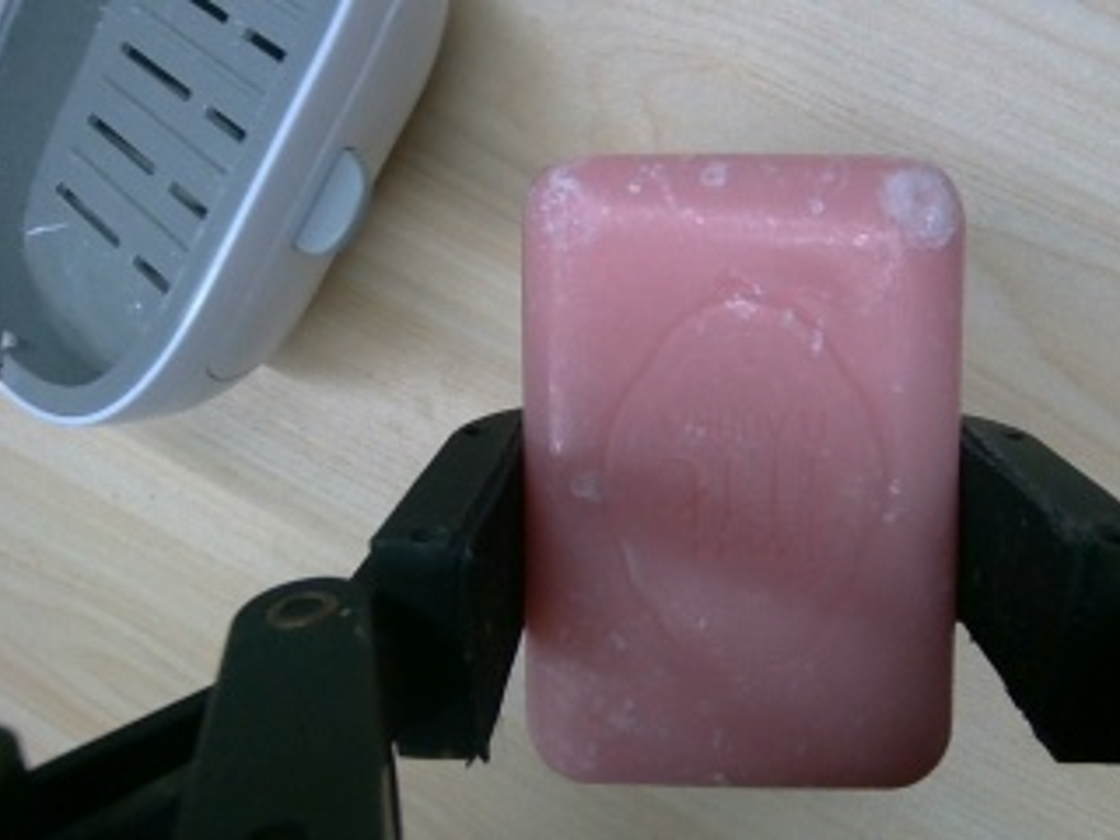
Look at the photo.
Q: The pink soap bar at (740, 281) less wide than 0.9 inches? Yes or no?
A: no
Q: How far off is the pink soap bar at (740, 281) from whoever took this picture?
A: Its depth is about 8.1 centimetres.
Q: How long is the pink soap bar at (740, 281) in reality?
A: Roughly 7.0 centimetres at its longest.
